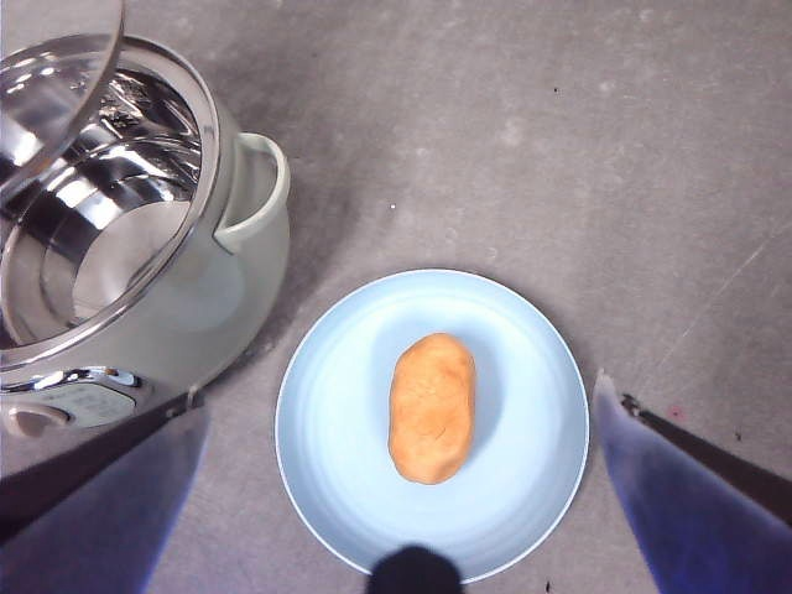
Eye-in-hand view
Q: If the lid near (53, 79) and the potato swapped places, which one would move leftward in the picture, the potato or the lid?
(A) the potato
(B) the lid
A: (A) the potato
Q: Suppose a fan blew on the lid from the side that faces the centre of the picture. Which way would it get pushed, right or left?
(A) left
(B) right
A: (A) left
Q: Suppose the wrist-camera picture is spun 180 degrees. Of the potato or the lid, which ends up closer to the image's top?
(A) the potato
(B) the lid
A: (A) the potato
